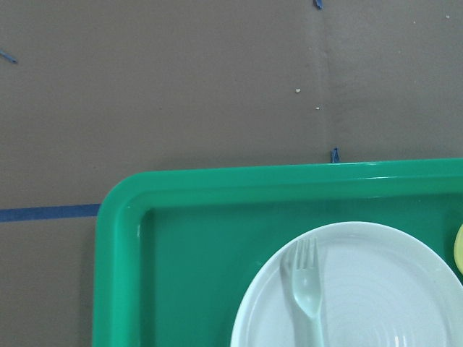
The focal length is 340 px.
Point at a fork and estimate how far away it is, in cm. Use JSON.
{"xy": [307, 296], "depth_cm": 25.7}
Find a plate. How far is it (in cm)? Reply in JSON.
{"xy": [393, 294], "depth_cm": 26.3}
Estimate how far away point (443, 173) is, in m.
0.26
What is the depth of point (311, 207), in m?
0.28
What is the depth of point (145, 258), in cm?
25.9
